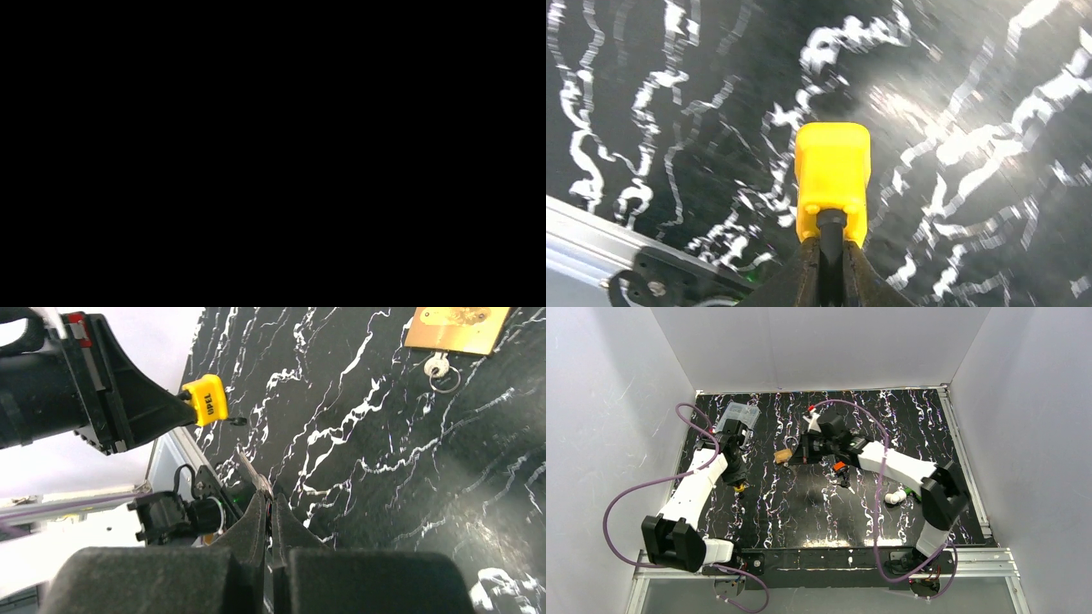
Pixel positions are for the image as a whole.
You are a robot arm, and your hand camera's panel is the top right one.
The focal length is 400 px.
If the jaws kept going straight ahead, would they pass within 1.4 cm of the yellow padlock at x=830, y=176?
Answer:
Nope.
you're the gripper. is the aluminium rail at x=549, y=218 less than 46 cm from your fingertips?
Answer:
Yep.
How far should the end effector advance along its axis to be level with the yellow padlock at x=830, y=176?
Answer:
Roughly 1 cm.
